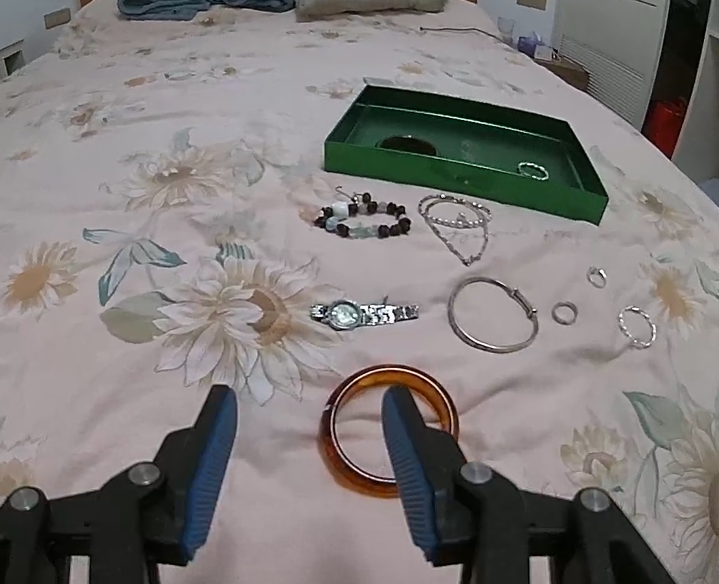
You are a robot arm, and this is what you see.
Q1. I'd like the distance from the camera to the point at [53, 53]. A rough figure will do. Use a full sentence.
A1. From the lens, the point at [53, 53] is about 1026 mm away.

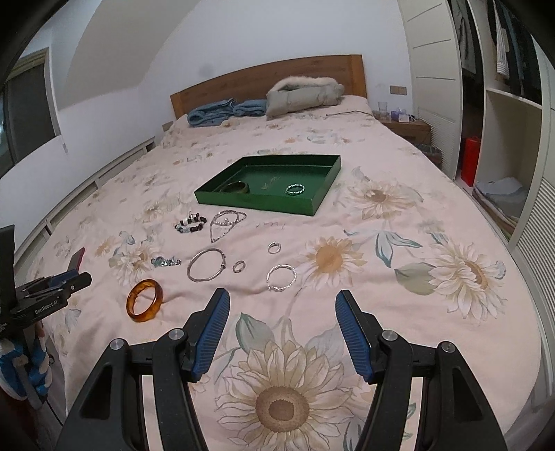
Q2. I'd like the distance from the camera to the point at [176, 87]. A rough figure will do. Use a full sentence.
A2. From the lens, the point at [176, 87] is about 1616 mm away.

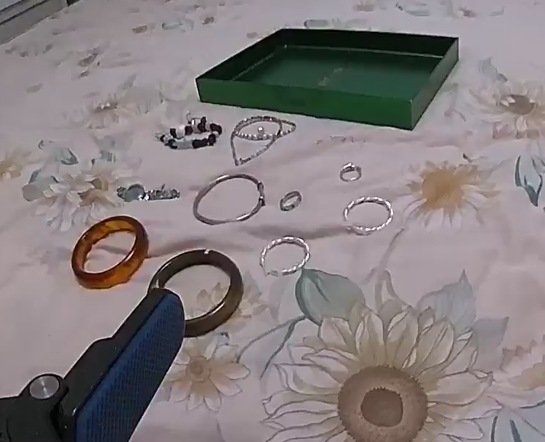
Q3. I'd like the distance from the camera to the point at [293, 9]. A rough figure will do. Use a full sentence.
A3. From the lens, the point at [293, 9] is about 900 mm away.

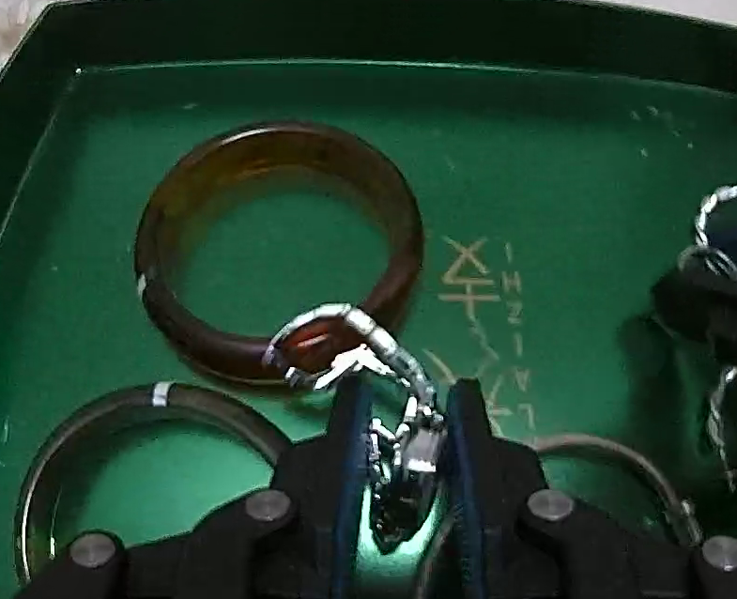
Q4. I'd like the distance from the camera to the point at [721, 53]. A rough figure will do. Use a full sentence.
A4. From the lens, the point at [721, 53] is about 172 mm away.

